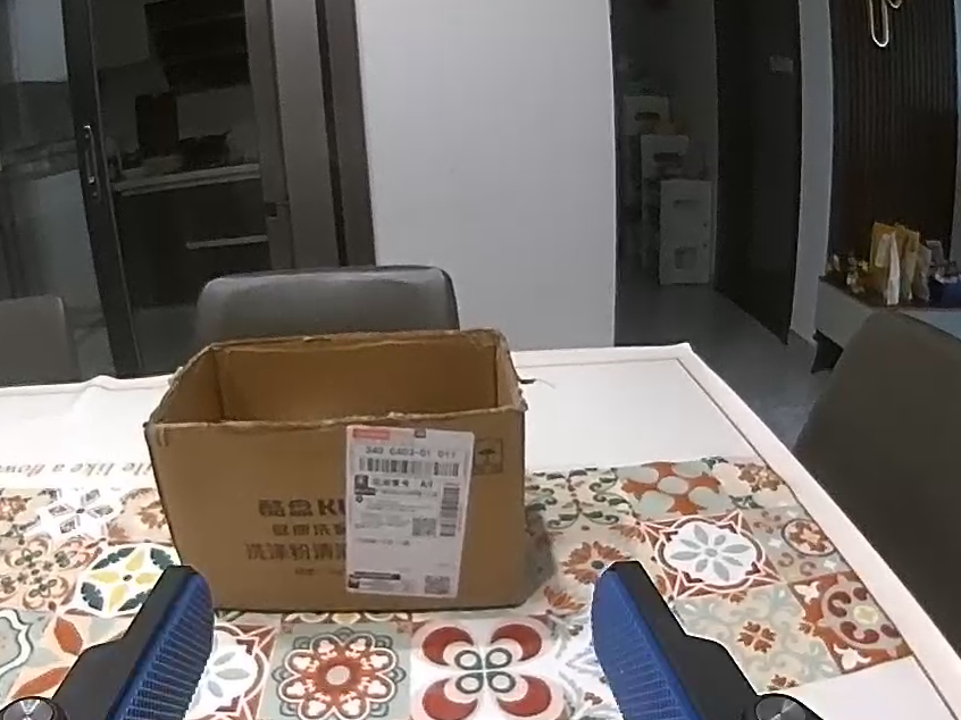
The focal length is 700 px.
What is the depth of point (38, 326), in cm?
95.0
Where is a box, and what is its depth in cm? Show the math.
Position in the image: (260, 433)
Opposite edges: (156, 481), (523, 467)
Apparent size = √((523 − 156)² + (481 − 467)²) = 367 px
Actual size ≈ 22.6 cm
Distance = focal length × actual size / apparent size = 700 × 22.6 / 367 = 43.1 cm
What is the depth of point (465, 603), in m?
0.450
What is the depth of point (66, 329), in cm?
95.1
